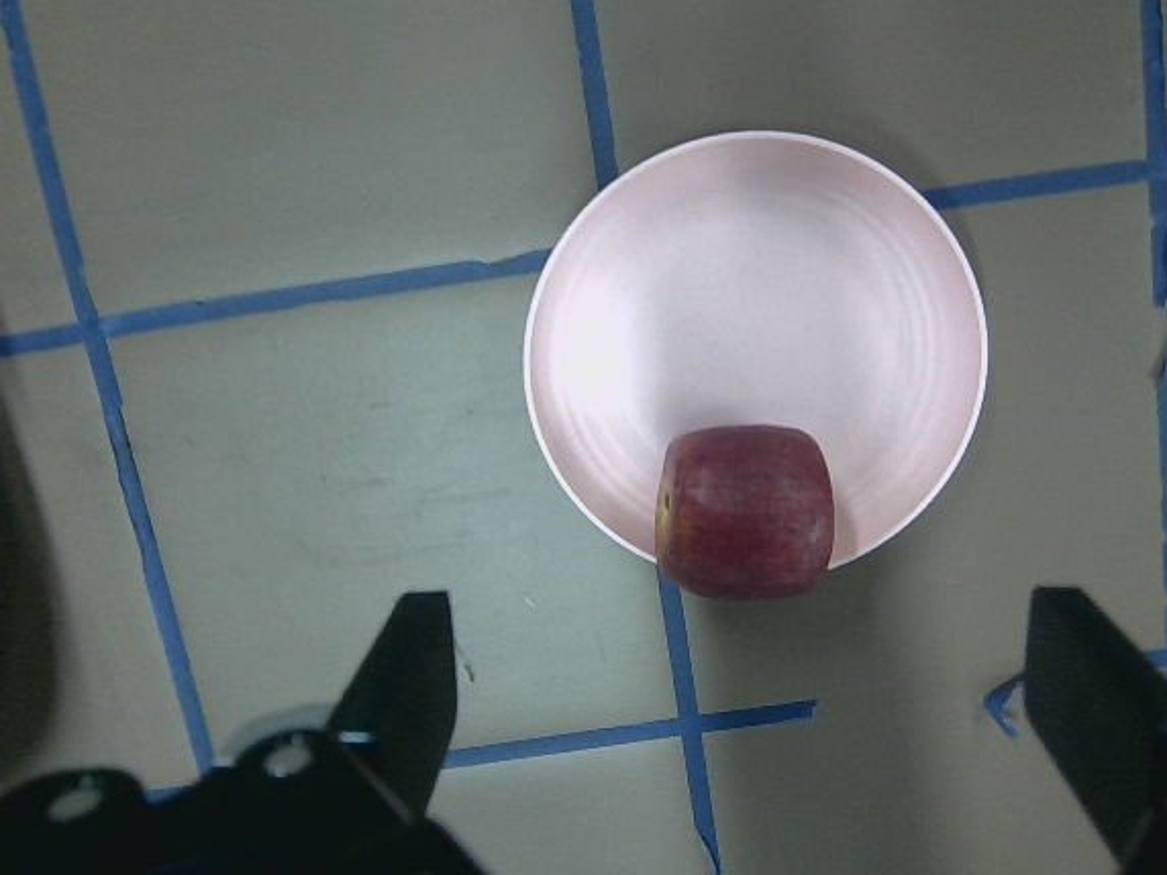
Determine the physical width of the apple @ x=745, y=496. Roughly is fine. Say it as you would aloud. Seven centimetres
